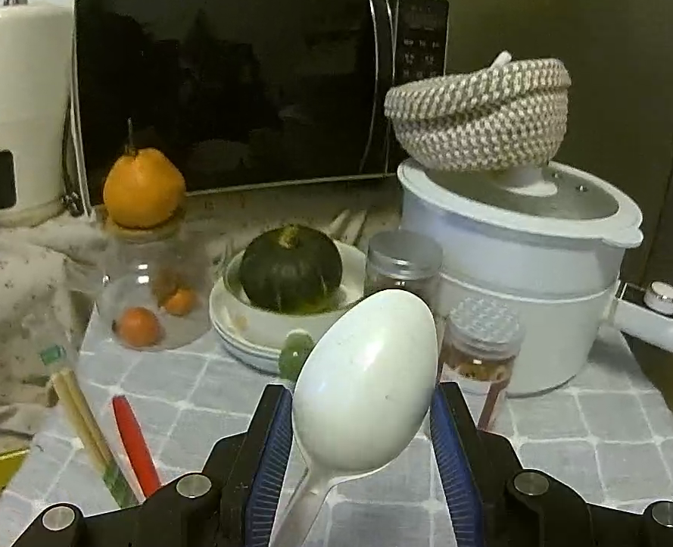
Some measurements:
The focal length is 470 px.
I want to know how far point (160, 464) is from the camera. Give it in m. 0.327 metres
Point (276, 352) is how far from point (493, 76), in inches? 11.4 inches
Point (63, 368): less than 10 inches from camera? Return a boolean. true
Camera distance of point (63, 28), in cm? 46.7 centimetres
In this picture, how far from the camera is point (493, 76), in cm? 32.4 centimetres
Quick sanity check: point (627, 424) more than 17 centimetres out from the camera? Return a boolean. true
